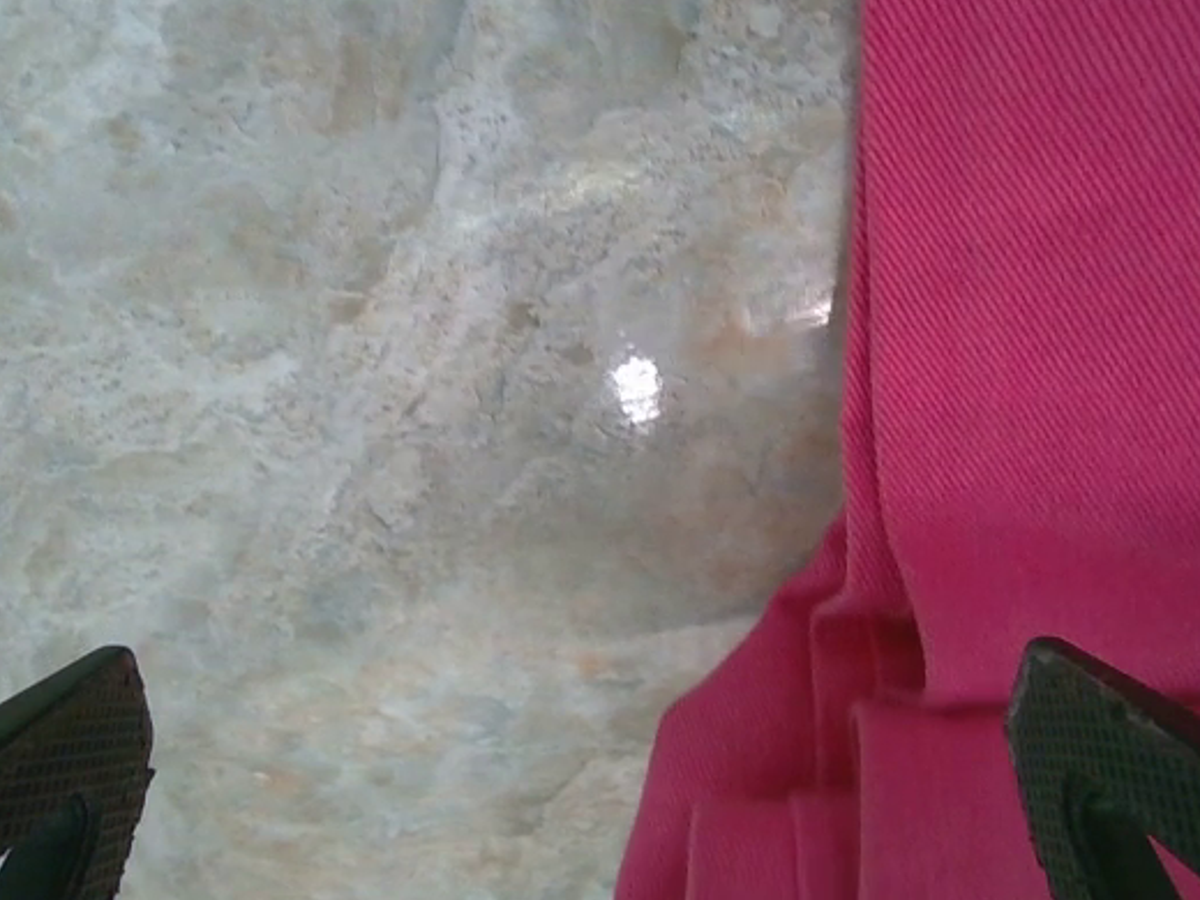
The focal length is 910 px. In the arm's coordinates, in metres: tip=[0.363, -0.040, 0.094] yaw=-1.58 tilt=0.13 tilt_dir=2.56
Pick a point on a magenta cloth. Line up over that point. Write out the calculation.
Magenta cloth: pixel (1076, 414)
Where the gripper would land: (609, 296)
Gap right in the image ≈ 0.086 m
Gap up in the image ≈ -0.016 m
Image right, in the arm's axes = (cos(yaw), sin(yaw)) = (cos(-1.58), sin(-1.58)) = (-0.009, -1.000)
Image up, in the arm's axes = (-sin(yaw), cos(yaw)) = (1.000, -0.009)
Move = gap right × image right + gap up × image up = 0.086 × (-0.009, -1.000) + (-0.016) × (1.000, -0.009) = (-0.017, -0.086) m
Target = tip + move = (0.363, -0.040) + (-0.017, -0.086) = (0.346, -0.126) m
Distance to move = √((-0.017)² + (-0.086)²) = 0.088 m
Lined up to begin with (within 0.02 m)? 0.088 ≥ 0.02, so no
